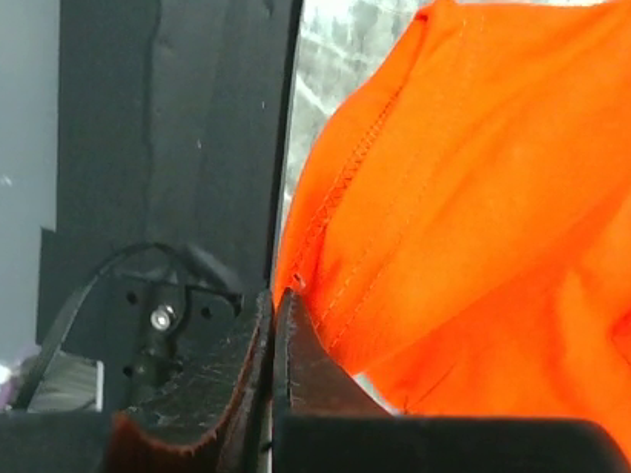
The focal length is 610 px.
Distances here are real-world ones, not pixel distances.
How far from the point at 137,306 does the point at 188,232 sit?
0.047m

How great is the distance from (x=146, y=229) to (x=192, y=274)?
0.106ft

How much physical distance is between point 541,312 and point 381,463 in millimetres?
246

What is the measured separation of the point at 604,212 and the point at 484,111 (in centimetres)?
7.0

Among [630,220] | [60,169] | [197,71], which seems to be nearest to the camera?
[630,220]

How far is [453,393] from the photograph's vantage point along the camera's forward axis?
26.9 centimetres

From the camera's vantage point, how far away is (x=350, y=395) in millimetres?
85

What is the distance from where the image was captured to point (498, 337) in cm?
26.4

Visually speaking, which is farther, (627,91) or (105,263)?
(105,263)

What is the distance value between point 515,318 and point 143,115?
19.5 cm

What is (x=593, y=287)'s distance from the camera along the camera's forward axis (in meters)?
0.254

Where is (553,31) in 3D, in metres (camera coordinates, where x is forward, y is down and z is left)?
(0.219, -0.074, -0.086)

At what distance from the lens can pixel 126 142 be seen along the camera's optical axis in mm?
294

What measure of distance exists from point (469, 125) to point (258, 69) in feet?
0.362

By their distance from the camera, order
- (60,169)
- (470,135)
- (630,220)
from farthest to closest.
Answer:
(60,169) > (630,220) > (470,135)

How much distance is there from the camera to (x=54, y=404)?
32.5 centimetres

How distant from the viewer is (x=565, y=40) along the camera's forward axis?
0.218 meters

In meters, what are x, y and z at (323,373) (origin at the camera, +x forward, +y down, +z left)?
(0.094, 0.021, -0.001)

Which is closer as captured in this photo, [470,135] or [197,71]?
[470,135]

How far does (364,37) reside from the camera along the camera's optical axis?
10.44 inches

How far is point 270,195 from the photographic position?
0.286 metres

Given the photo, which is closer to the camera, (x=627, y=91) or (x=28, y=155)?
(x=627, y=91)

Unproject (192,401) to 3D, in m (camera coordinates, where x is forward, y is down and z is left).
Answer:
(0.082, 0.023, 0.017)
